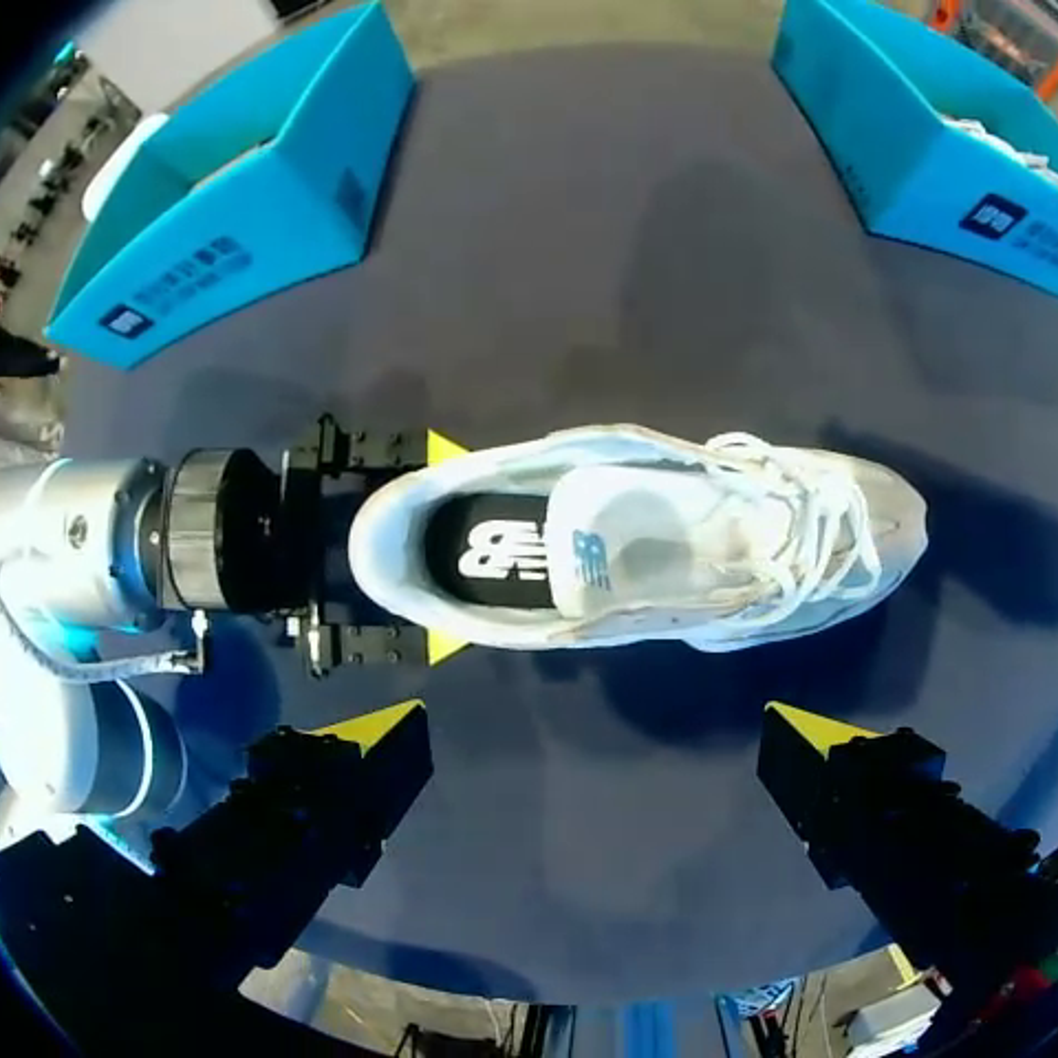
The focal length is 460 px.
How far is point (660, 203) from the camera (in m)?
0.277
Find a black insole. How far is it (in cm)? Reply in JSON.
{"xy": [486, 556], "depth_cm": 22.9}
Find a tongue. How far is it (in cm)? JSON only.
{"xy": [638, 538], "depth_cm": 19.1}
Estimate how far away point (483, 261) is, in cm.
27.9
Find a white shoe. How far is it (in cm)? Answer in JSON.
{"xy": [594, 534], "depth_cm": 18.9}
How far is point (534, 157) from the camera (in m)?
0.282
